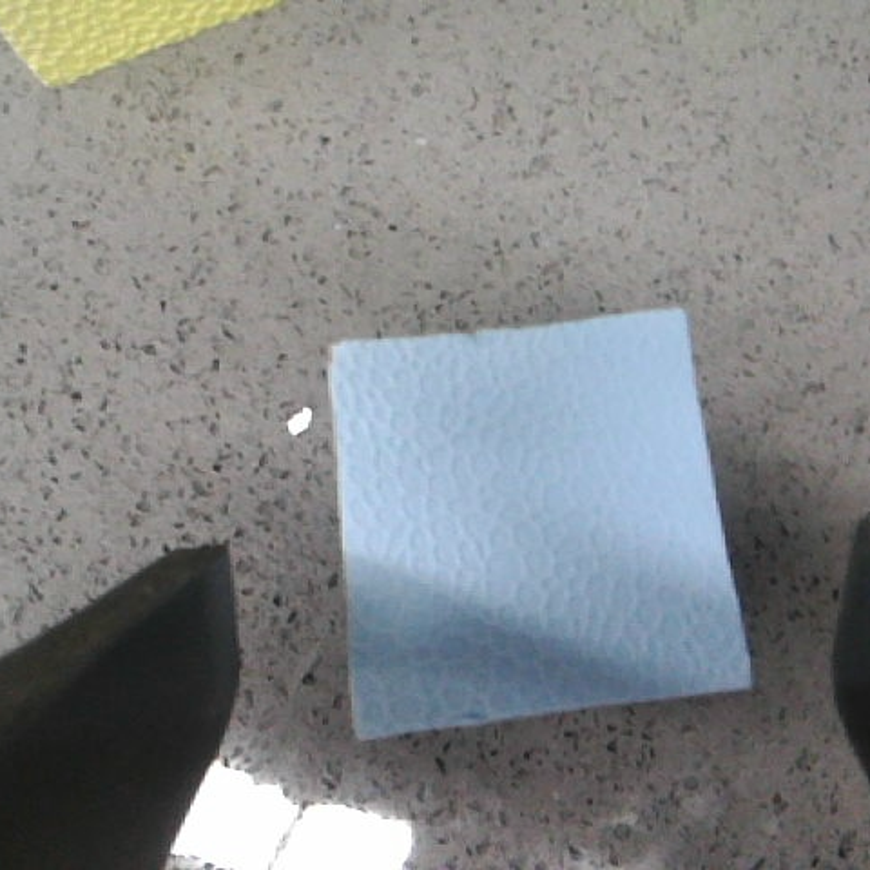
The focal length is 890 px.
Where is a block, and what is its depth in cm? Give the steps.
Location: (537, 553)
Opposite edges: (515, 330), (553, 710)
Apparent span = √((553 − 515)² + (710 − 330)²) = 382 px
Real span ≈ 5.8 cm
Distance = focal length × real span / apparent span = 890 × 5.8 / 382 = 13.5 cm
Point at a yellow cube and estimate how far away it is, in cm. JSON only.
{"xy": [66, 37], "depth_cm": 20.1}
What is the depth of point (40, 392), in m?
0.196
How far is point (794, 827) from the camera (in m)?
0.185
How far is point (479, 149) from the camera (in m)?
0.217
